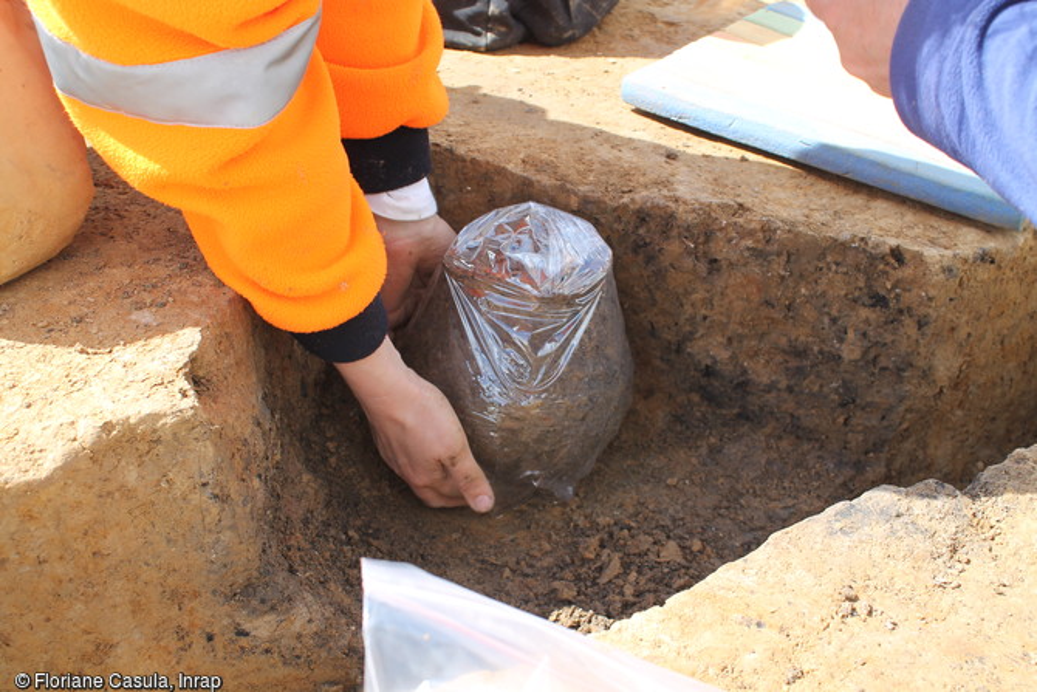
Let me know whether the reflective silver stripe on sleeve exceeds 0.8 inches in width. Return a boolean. true
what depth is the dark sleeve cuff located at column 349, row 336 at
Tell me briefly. About 46.7 inches.
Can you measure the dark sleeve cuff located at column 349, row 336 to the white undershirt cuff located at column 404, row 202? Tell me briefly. Straight line: 9.1 inches.
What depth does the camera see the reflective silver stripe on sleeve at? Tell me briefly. 41.4 inches, roughly.
